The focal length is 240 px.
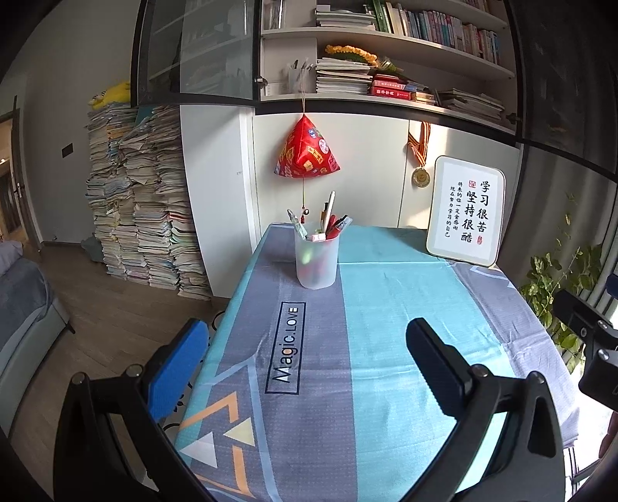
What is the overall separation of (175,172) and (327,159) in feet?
2.017

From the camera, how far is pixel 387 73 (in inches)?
27.68

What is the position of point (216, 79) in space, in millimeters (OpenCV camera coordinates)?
(-228, -421, 431)

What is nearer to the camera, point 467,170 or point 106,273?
point 467,170

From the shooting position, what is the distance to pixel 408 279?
0.423m

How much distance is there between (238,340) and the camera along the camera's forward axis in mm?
302

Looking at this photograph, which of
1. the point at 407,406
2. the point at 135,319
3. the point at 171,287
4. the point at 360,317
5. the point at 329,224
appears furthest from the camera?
the point at 171,287

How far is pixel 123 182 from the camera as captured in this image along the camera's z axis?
86.5cm

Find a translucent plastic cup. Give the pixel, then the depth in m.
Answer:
(317,263), 0.385 m

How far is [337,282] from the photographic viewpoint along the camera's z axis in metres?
0.425

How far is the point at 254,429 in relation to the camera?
0.194 metres

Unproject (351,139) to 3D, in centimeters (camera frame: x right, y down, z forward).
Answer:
(13.2, -36.5, 69.6)

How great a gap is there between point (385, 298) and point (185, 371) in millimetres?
352

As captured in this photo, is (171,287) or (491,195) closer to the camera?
(491,195)

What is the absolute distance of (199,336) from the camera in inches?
3.75

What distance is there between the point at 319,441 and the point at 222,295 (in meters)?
0.938

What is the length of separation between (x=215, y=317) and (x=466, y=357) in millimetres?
1017

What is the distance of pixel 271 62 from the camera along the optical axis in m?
0.647

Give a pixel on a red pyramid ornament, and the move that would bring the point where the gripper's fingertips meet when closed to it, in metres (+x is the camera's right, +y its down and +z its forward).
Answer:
(307,151), offset (-0.007, -0.310, 0.474)
